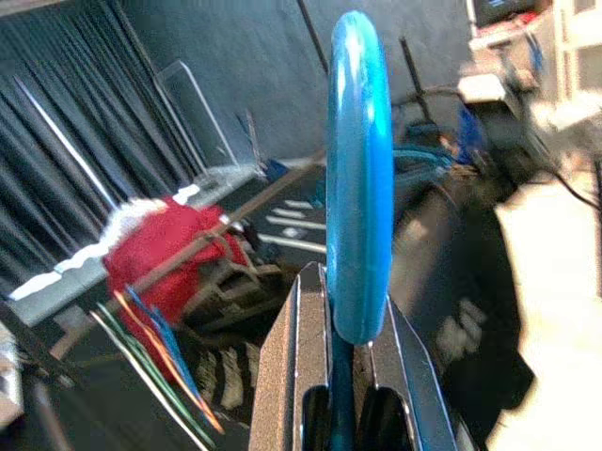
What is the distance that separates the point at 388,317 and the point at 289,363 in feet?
0.077

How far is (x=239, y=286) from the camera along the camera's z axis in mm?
673

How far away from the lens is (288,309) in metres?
0.084

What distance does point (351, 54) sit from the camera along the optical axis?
0.068 m

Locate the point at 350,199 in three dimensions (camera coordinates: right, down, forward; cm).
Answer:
(0.8, -0.4, 6.3)

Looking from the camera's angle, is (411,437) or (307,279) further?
(307,279)

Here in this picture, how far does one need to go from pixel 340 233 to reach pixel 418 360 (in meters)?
0.031

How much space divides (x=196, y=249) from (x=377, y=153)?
0.603 metres

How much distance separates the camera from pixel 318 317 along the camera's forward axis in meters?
0.080

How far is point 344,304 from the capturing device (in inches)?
2.61

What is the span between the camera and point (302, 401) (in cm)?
6.4

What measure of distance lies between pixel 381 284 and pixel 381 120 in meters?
0.027

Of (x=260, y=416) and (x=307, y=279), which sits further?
(x=307, y=279)

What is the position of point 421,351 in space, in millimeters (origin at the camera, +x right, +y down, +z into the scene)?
(23, 26, 75)

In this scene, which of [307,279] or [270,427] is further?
[307,279]

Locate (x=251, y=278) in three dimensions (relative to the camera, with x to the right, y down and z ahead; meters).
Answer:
(-0.092, 0.101, 0.667)

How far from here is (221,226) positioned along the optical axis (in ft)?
2.144

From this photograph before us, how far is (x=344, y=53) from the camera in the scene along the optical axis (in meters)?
0.070

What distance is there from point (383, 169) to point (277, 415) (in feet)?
0.147

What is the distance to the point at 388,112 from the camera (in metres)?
0.064
